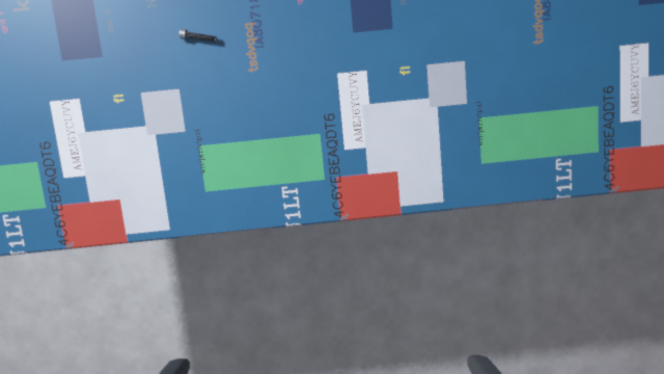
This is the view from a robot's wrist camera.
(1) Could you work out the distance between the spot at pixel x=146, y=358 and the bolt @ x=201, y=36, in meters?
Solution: 1.024 meters
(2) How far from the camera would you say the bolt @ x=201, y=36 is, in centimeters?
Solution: 32.6 centimeters
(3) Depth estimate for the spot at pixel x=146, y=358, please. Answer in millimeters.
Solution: 1092 millimeters
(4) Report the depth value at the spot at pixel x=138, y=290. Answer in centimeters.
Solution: 106.7 centimeters
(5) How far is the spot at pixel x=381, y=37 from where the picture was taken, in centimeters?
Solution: 33.5 centimeters
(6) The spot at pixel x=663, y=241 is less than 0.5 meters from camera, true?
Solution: no
